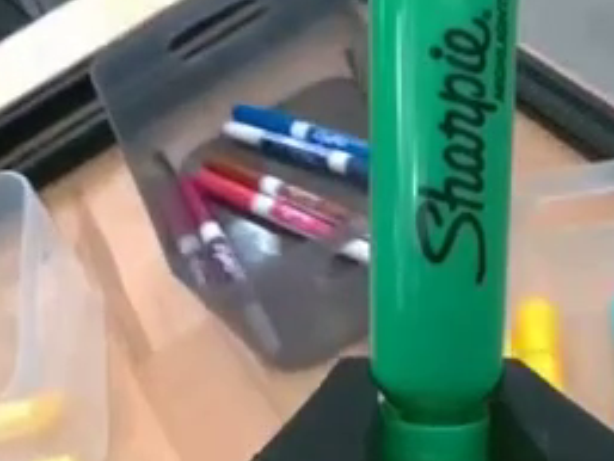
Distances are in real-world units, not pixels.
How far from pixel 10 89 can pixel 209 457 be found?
36.0 centimetres

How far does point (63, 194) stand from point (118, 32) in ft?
0.52

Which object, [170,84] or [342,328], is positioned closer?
[342,328]

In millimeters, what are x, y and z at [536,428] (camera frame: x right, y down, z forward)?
(24, 21, 80)

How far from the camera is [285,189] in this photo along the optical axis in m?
0.41

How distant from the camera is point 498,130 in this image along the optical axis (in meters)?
0.09

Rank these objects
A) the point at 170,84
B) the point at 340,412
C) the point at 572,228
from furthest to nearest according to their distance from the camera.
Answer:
the point at 170,84, the point at 572,228, the point at 340,412

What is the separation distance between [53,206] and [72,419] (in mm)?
165

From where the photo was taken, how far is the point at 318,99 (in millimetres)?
467

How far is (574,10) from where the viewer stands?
1708 mm

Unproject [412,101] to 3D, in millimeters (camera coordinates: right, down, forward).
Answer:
(12, -15, 90)

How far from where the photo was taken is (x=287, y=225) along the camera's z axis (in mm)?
401

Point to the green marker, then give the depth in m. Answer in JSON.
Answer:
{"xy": [436, 211], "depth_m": 0.091}

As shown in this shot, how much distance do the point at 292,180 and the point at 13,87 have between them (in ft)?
0.89

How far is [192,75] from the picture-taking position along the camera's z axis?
0.45 m

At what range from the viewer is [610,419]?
291 mm

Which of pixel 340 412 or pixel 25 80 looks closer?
pixel 340 412

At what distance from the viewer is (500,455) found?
90 millimetres
